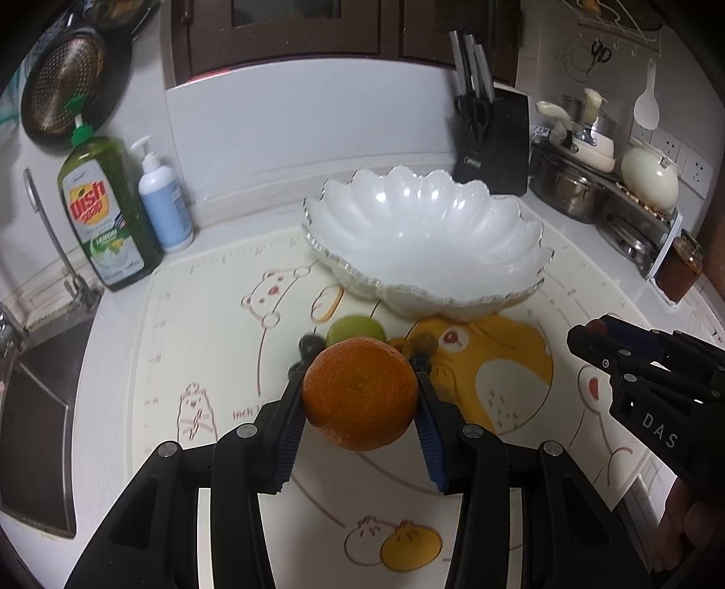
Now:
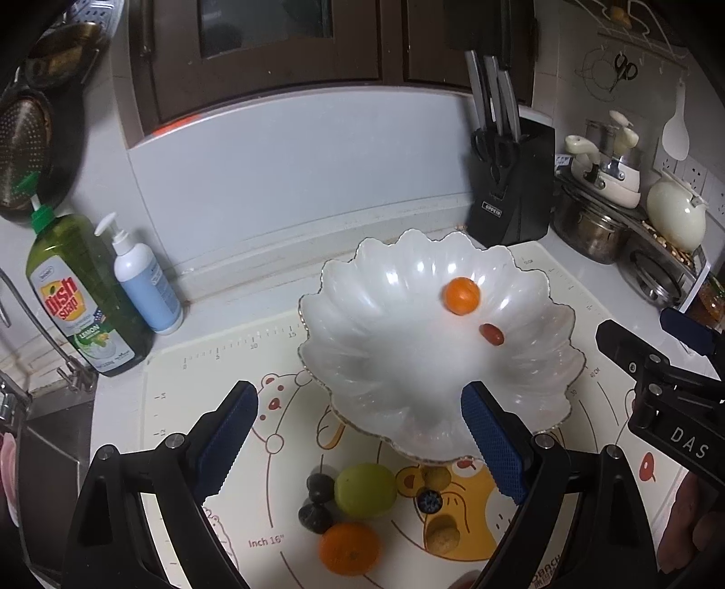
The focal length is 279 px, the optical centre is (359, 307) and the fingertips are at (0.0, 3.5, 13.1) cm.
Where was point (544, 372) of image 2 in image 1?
[518, 270]
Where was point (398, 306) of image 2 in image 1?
[387, 221]
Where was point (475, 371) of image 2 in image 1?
[456, 270]
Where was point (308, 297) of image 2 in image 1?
[311, 198]
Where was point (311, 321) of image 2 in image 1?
[314, 217]
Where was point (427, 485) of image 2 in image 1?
[416, 350]
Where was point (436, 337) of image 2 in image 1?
[420, 247]
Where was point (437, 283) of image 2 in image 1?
[421, 206]
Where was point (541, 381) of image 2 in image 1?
[516, 276]
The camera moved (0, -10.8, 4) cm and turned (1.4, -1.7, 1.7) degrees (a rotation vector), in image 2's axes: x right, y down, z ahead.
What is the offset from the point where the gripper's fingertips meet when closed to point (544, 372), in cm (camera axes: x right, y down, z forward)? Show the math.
Match in image 1: (518, 270)
Lens distortion: too large to triangulate
Depth by eye ≈ 23.6 cm
Right of the camera ≈ 19.1 cm
Down from the camera ≈ 6.7 cm
Offset = (right, down, depth) - fingertips = (19.1, 6.7, 23.6) - (0.0, 3.5, 13.1) = (19.1, 3.2, 10.5) cm
Is that point where the fingertips would close? no
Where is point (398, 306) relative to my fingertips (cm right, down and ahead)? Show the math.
Match in image 1: (387, 221)
Lens distortion: small
Without the rotation = (387, 221) rotated by (-1.4, 1.7, -1.7) degrees = (393, 227)
Disparity in y = 227 - 306 = -79 px
Pixels from centre = 227 - 307 = -80 px
Depth = (focal length * move down - pixels from centre * move ahead) / disparity = (279 * (-10.8) - (-80) * 4) / (-79) = (-3013.2 - (-320)) / (-79) = -2693.2 / (-79) = 34.1 cm
Right of the camera = (x - centre x) * depth / focal length = (398 - 359) * 34.1 / 279 = 4.8 cm
Down from the camera = (y - centre y) * depth / focal length = (306 - 307) * 34.1 / 279 = -0.1 cm
Offset = (right, down, depth) - fingertips = (4.8, -0.1, 34.1) - (0.0, 3.5, 13.1) = (4.8, -3.6, 21.0) cm
Is that point where the fingertips would close? no
